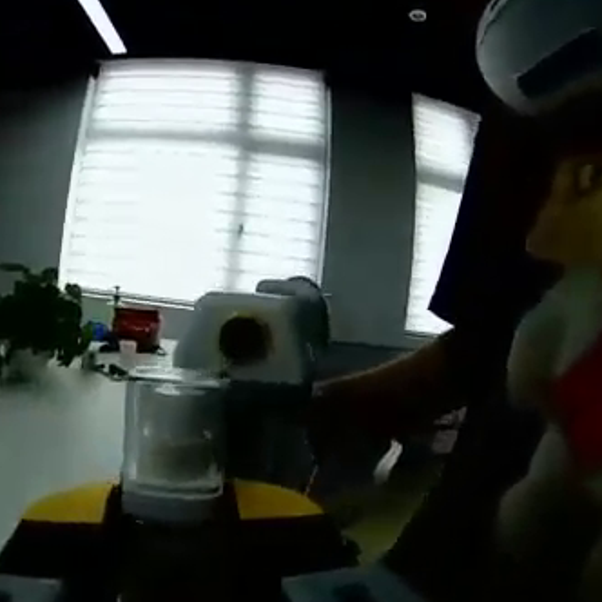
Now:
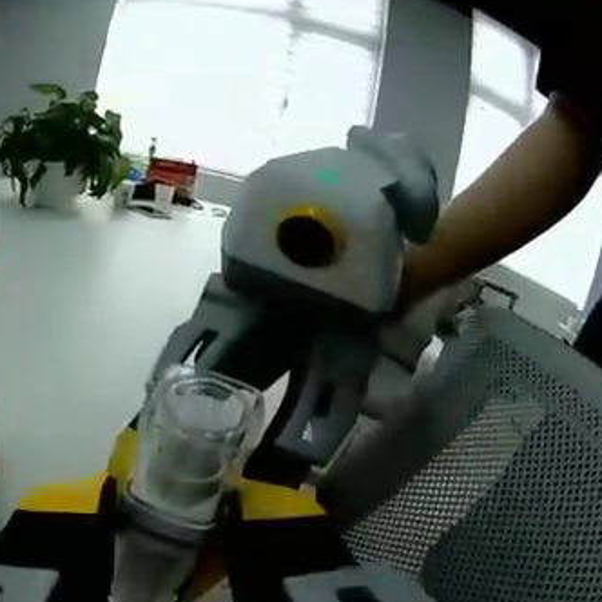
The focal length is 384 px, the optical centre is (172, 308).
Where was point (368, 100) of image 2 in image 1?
[319, 212]
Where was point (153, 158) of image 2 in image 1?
[117, 308]
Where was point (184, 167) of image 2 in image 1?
[147, 314]
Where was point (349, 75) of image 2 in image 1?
[298, 189]
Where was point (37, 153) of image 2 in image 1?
[7, 332]
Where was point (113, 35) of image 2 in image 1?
[77, 173]
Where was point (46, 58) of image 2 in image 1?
[15, 199]
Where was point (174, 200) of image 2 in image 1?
[139, 350]
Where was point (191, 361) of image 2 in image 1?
hidden
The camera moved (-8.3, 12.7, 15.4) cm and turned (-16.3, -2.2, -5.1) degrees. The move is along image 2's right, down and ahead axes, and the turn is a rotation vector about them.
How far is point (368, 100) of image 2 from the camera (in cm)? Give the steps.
In image 1: (319, 212)
Lens distortion: too large to triangulate
Depth ≈ 195.2 cm
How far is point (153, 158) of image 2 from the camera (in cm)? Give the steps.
In image 1: (117, 308)
Lens distortion: too large to triangulate
Depth ≈ 159.2 cm
